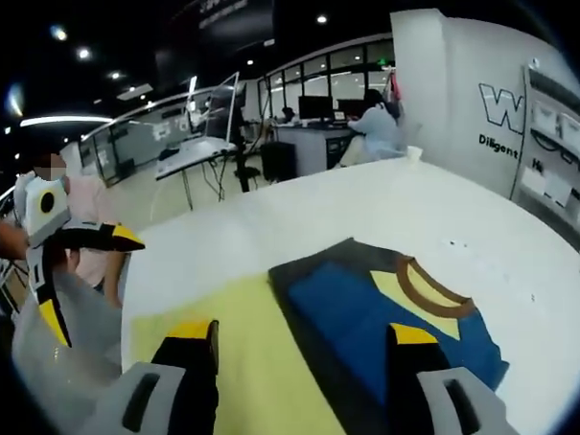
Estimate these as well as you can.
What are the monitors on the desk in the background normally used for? They are used to display what a computer is showing.
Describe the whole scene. A shirt in blue, yellow and dark grey lies on a white table, with yellow-tipped gripper jaws at the bottom of the view. Another gripper with yellow tips is on the left, near a person in a light pink top. Behind the table is an office area with desks, monitors and a seated person, and a white wall with black lettering is on the right.
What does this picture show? It shows gripper jaws over a multicoloured shirt on a white table in an office-like room.
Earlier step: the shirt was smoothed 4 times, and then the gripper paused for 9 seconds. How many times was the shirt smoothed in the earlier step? 4 times
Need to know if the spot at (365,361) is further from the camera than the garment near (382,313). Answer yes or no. No
